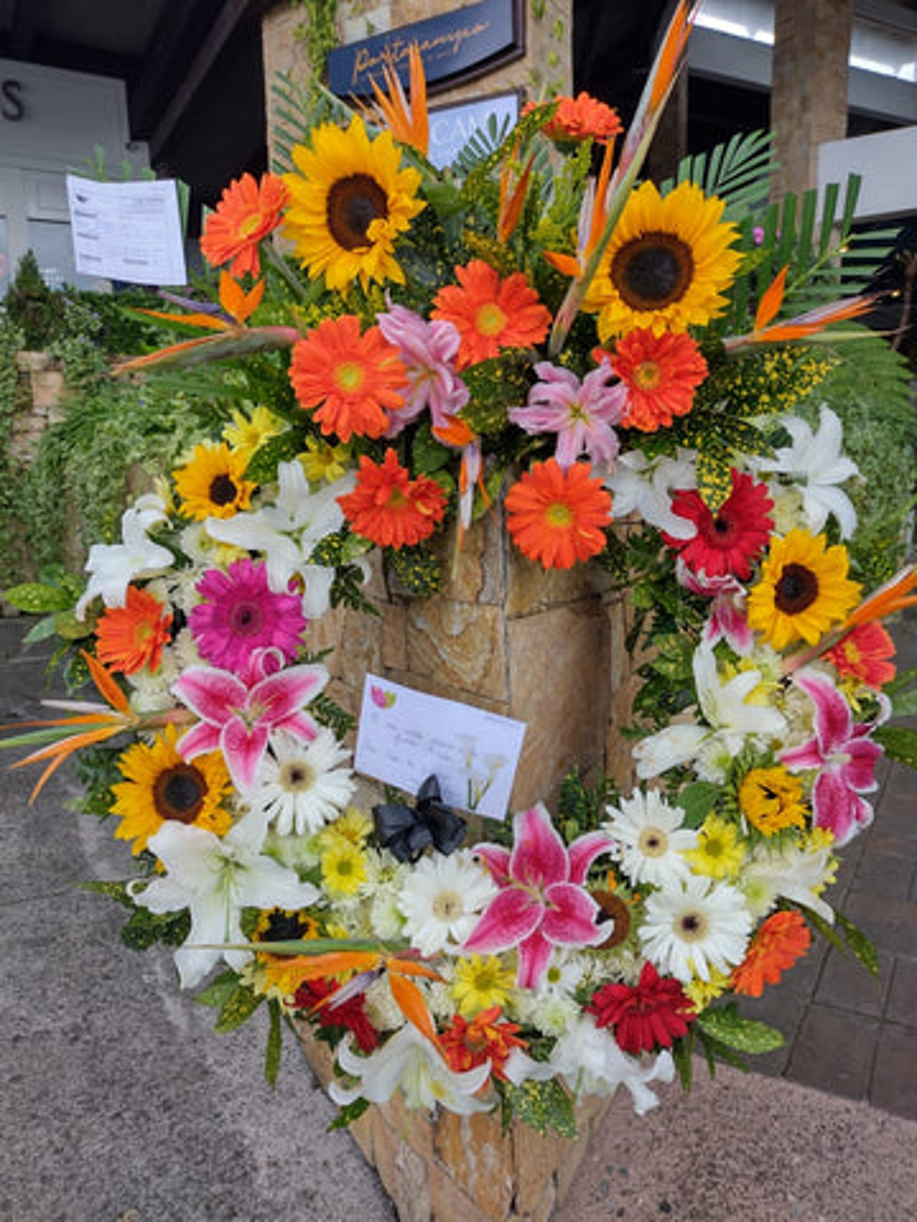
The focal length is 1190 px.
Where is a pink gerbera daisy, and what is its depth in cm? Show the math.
Pixel: (243, 617)
Endpoints: (192, 609), (304, 627)
Size in the image = √((304 - 192)² + (627 - 609)²) = 113 px
Physical size ≈ 10.1 cm
Depth = focal length × physical size / size in the image = 1190 × 10.1 / 113 = 106.4 cm
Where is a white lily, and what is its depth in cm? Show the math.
Pixel: (217, 889)
Endpoints: (177, 950), (263, 856)
Size in the image = √((263 - 177)² + (950 - 856)²) = 127 px
Physical size ≈ 11.1 cm
Depth = focal length × physical size / size in the image = 1190 × 11.1 / 127 = 104.0 cm
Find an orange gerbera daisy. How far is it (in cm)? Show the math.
Pixel: (347, 378)
Endpoints: (319, 324), (380, 436)
Size in the image = √((380 - 319)² + (436 - 324)²) = 128 px
Physical size ≈ 10.0 cm
Depth = focal length × physical size / size in the image = 1190 × 10.0 / 128 = 93.0 cm
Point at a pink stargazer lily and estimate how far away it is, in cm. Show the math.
Pixel: (538, 894)
Endpoints: (518, 983), (546, 810)
Size in the image = √((546 - 518)² + (983 - 810)²) = 175 px
Physical size ≈ 15.0 cm
Depth = focal length × physical size / size in the image = 1190 × 15.0 / 175 = 102.0 cm
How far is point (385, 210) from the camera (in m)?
0.936
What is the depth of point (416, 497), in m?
1.007
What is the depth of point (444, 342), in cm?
94.7
